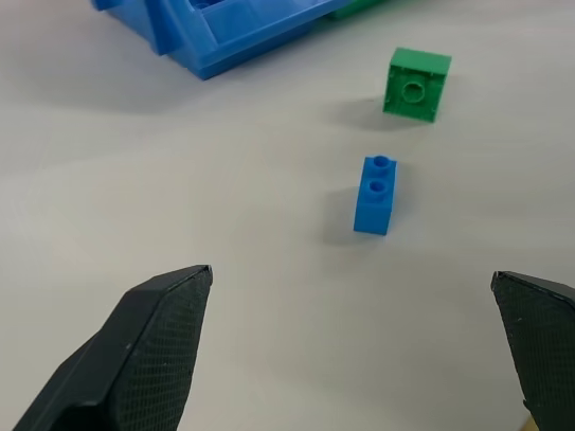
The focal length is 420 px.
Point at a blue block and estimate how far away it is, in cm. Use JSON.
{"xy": [375, 193], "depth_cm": 18.1}
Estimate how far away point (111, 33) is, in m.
0.310
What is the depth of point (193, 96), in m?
0.259
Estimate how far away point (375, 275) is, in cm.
17.5
